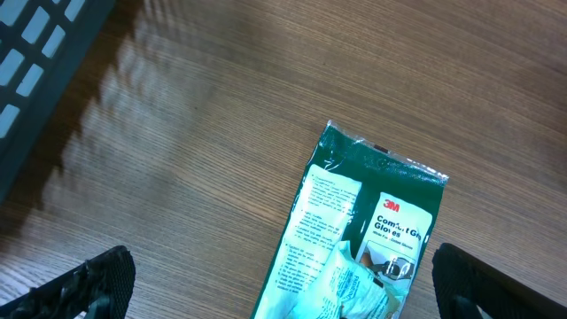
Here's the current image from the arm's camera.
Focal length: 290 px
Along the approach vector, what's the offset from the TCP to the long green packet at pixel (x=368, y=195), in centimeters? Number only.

15.8

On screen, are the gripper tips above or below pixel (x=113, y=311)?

above

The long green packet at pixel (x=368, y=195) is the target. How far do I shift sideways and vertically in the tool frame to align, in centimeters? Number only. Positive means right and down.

8.0, 7.7

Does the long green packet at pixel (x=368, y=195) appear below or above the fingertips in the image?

above

